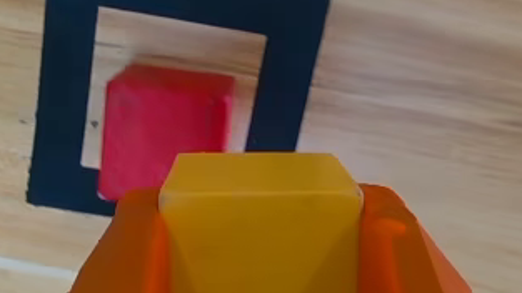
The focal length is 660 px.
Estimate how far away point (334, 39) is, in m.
0.239
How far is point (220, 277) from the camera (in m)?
0.135
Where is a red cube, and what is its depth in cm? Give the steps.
Location: (167, 114)
Edges: (104, 130), (226, 143)
Size in the image = sqrt((226 - 104)**2 + (143 - 130)**2) = 123 px
Actual size ~ 4.1 cm
Depth = focal length * actual size / size in the image = 660 * 4.1 / 123 = 22.0 cm
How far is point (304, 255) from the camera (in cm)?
13.4
